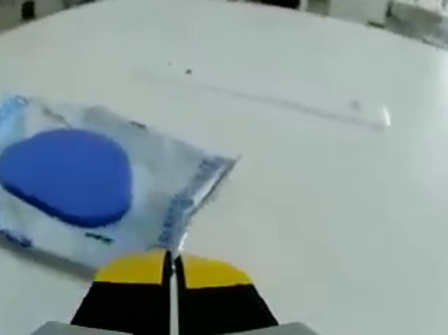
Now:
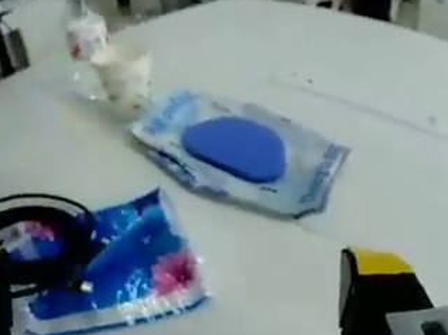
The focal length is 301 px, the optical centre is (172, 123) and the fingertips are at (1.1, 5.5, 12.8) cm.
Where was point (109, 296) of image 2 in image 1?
out of view
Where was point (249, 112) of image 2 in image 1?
[90, 120]
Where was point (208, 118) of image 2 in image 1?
[35, 132]
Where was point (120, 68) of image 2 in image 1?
out of view
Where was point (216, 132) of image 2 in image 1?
[37, 152]
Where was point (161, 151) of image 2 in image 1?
out of view
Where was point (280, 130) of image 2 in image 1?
[128, 143]
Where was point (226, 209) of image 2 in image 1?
[34, 267]
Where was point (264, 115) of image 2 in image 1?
[110, 122]
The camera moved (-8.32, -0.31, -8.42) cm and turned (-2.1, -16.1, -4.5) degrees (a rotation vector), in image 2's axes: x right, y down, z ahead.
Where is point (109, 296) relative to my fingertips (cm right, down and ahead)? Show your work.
Same point in image 1: out of view, so can't triangulate
Depth ≈ 16.9 cm
Right of the camera ≈ -4.1 cm
Down from the camera ≈ 11.2 cm
Offset = (right, down, depth) − fingertips = (-4.1, 11.2, 16.9) − (1.1, 5.5, 12.8) = (-5.2, 5.7, 4.1) cm
Would closing now pinch that exact spot? no
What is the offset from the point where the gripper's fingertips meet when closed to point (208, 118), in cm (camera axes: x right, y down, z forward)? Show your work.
Same point in image 1: (35, 132)
Lens distortion: too large to triangulate
Depth ≈ 33.4 cm
Right of the camera = (x − centre x) × depth / focal length = (208 − 172) × 33.4 / 301 = 4.0 cm
Down from the camera = (y − centre y) × depth / focal length = (118 − 123) × 33.4 / 301 = -0.6 cm
Offset = (right, down, depth) − fingertips = (4.0, -0.6, 33.4) − (1.1, 5.5, 12.8) = (2.9, -6.1, 20.6) cm
Would closing now pinch that exact spot? no
